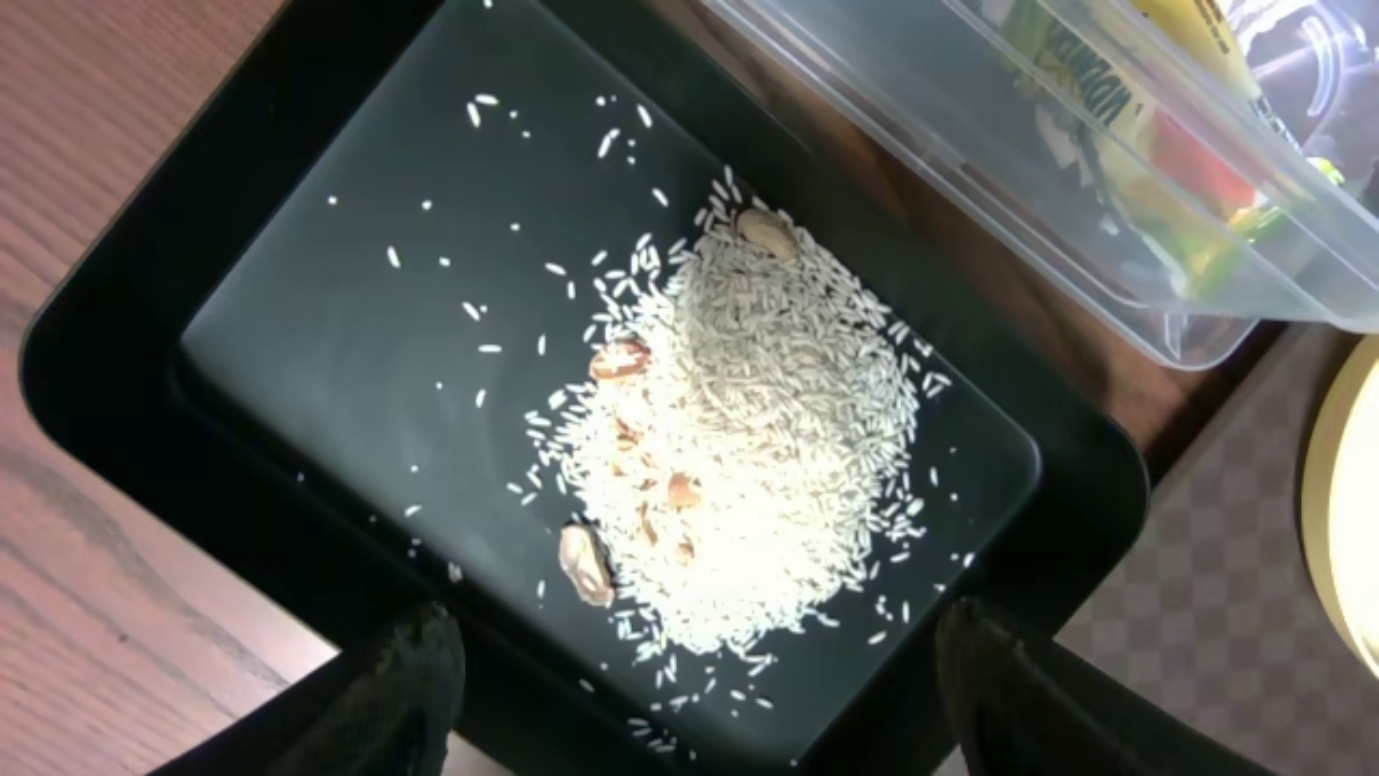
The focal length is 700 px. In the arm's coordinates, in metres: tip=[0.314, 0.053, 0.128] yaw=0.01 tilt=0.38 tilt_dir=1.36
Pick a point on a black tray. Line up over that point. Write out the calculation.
Black tray: pixel (179, 442)
Where the gripper would land: (655, 461)
Offset right in the picture ≈ -0.144 m
Offset up in the picture ≈ 0.007 m
Picture right, in the arm's axes = (cos(yaw), sin(yaw)) = (cos(0.01), sin(0.01)) = (1.000, 0.010)
Picture up, in the arm's axes = (-sin(yaw), cos(yaw)) = (-0.010, 1.000)
Move = offset right × picture right + offset up × picture up = -0.144 × (1.000, 0.010) + 0.007 × (-0.010, 1.000) = (-0.144, 0.006) m
Target = tip + move = (0.314, 0.053) + (-0.144, 0.006) = (0.170, 0.059) m
Distance to move = √((-0.144)² + 0.006²) = 0.144 m
Lined up before the move (within 0.02 m)? 0.144 ≥ 0.02, so no
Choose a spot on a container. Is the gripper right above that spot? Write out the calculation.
Container: pixel (1003, 126)
Where the gripper would land: (655, 461)
Offset right in the picture ≈ 0.102 m
Offset up in the picture ≈ 0.104 m
Picture right, in the arm's axes = (cos(yaw), sin(yaw)) = (cos(0.01), sin(0.01)) = (1.000, 0.010)
Picture up, in the arm's axes = (-sin(yaw), cos(yaw)) = (-0.010, 1.000)
Move = offset right × picture right + offset up × picture up = 0.102 × (1.000, 0.010) + 0.104 × (-0.010, 1.000) = (0.101, 0.105) m
Target = tip + move = (0.314, 0.053) + (0.101, 0.105) = (0.415, 0.158) m
Distance to move = √(0.101² + 0.105²) = 0.146 m
Lined up (within 0.02 m)? 0.146 ≥ 0.02, so no
